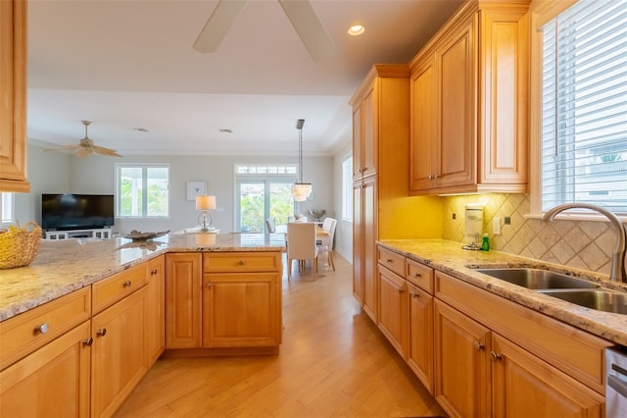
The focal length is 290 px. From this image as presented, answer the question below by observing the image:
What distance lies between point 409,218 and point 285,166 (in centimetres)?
540

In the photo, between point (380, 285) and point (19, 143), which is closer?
point (19, 143)

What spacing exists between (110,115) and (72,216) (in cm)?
326

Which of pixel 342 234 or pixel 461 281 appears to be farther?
pixel 342 234

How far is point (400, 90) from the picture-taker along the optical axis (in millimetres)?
2463

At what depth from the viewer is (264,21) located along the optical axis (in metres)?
2.05

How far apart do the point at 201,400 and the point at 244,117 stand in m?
4.42

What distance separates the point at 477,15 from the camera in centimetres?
170

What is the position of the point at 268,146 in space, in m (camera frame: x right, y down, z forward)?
(-1.12, -1.56, 7.29)

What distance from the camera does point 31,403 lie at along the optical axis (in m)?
1.03

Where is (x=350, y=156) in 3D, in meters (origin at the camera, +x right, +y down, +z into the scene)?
(0.76, -1.08, 6.00)

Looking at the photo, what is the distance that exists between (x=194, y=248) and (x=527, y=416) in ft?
6.88

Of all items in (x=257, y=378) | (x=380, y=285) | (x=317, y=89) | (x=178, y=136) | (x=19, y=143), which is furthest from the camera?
(x=178, y=136)

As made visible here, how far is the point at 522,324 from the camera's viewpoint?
1073mm

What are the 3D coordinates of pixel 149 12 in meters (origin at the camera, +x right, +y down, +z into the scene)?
(-1.10, -1.32, 1.96)

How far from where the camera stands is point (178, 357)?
229cm

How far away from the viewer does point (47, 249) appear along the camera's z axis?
206 cm

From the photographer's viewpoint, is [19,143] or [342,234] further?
[342,234]

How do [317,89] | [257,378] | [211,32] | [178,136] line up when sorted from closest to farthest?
[211,32], [257,378], [317,89], [178,136]

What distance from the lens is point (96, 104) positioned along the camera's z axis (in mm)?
4449

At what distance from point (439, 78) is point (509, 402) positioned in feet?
6.28

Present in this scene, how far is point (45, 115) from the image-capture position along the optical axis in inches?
195

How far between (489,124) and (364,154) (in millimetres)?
1256
